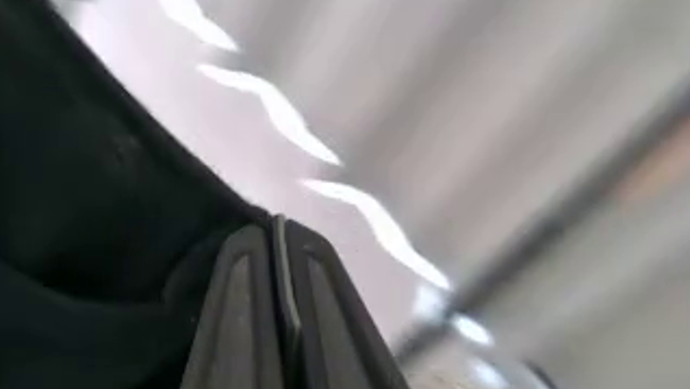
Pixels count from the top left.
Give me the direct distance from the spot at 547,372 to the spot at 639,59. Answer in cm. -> roughly 71 cm
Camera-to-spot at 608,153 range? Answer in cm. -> Close to 138 cm.
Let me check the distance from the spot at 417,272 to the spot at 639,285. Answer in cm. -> Somewhere around 49 cm.
